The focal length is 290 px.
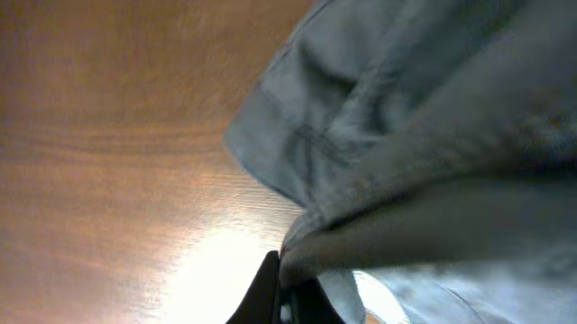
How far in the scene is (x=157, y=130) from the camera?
220mm

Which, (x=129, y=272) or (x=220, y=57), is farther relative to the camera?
(x=129, y=272)

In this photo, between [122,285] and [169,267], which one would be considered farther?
[122,285]

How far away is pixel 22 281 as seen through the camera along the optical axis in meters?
0.340

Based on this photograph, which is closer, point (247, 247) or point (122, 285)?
point (247, 247)

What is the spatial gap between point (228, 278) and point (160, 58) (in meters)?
0.168

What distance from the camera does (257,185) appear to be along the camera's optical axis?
0.193 metres

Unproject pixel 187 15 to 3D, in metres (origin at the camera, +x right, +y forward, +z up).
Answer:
(-0.067, 0.192, 0.097)

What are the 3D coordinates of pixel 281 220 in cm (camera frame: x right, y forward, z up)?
(-0.5, 19.0, -3.8)

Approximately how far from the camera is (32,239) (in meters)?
0.318

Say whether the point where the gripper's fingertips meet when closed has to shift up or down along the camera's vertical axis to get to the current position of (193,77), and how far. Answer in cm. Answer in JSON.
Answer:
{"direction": "up", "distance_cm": 9.2}

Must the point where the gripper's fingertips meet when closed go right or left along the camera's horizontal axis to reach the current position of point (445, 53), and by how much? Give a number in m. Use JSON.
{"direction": "right", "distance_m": 0.074}

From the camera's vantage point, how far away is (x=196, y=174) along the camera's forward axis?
21.2 centimetres

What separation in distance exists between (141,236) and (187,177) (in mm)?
78

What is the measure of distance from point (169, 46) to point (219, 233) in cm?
13.7

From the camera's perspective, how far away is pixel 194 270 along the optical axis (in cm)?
23.0

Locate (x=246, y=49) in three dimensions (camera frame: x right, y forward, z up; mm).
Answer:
(-26, 180, 70)

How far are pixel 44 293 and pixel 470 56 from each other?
0.453 m

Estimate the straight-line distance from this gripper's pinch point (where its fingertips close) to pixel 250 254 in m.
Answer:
0.118

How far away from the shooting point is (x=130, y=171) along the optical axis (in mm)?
239

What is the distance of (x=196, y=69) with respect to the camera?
19.7cm

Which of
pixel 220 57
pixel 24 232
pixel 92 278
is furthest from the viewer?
pixel 24 232

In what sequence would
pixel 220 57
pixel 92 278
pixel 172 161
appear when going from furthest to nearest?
1. pixel 92 278
2. pixel 172 161
3. pixel 220 57

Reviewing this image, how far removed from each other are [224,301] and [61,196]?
19.7cm

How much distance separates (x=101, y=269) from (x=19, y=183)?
138 mm

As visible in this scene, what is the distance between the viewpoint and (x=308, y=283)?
0.229ft

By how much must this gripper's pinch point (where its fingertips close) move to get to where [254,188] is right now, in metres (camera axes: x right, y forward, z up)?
(-0.022, 0.100, 0.016)
